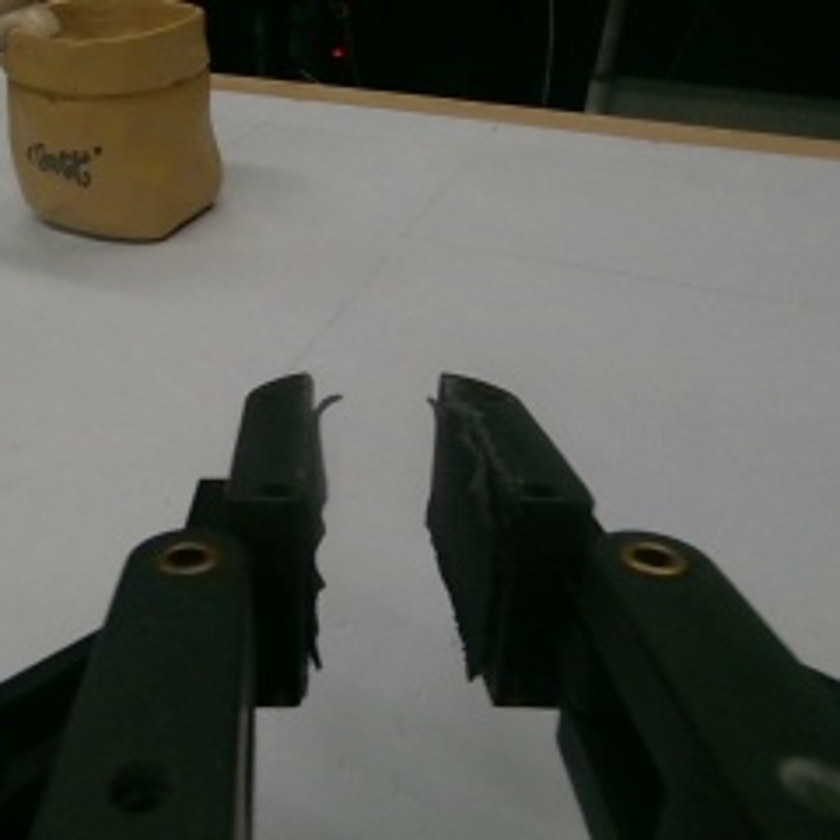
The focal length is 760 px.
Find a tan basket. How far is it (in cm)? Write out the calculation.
Location: (117, 159)
Edge pixels: (10, 129), (209, 111)
Size in the image = √((209 - 10)² + (129 - 111)²) = 200 px
Physical size ≈ 7.7 cm
Distance = focal length × physical size / size in the image = 760 × 7.7 / 200 = 29.3 cm
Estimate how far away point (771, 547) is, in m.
0.172
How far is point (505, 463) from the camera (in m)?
0.080
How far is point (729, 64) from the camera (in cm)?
142.7
